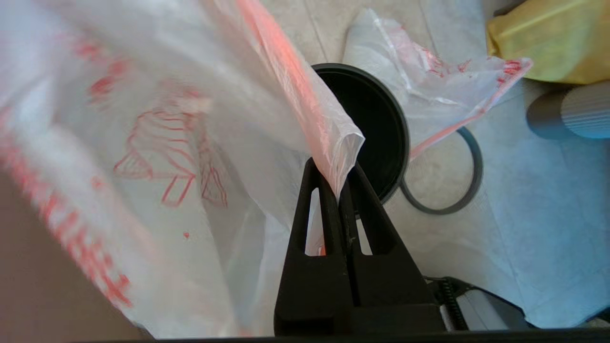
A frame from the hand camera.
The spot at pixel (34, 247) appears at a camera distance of 44 centimetres.
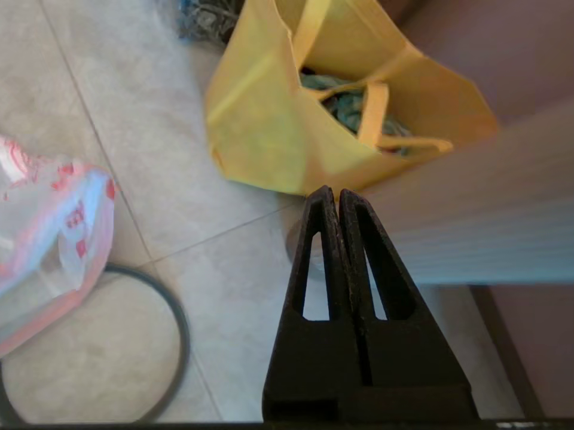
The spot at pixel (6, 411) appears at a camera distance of 52 centimetres.
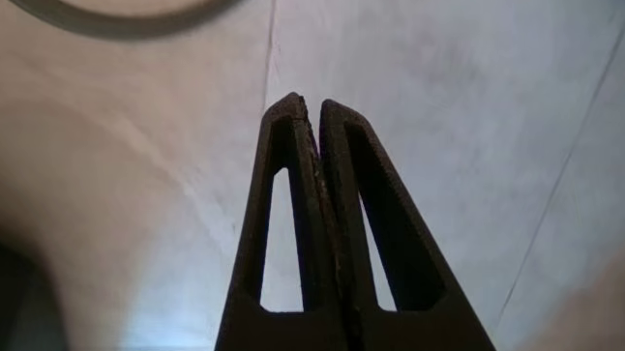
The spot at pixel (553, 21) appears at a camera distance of 53 centimetres.
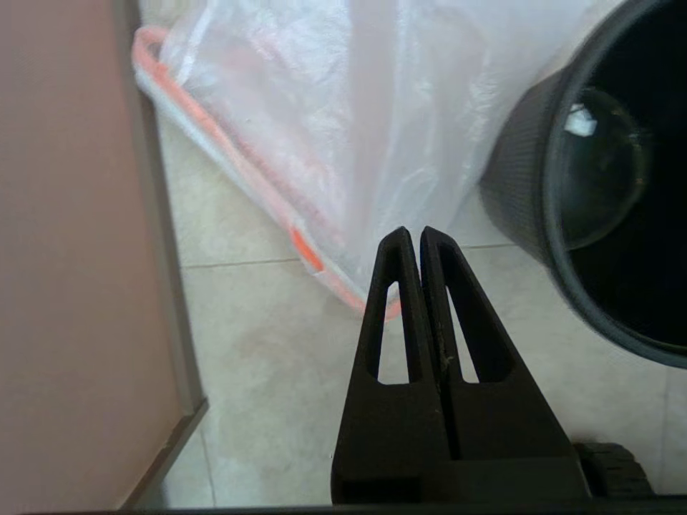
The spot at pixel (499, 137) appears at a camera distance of 48 centimetres.
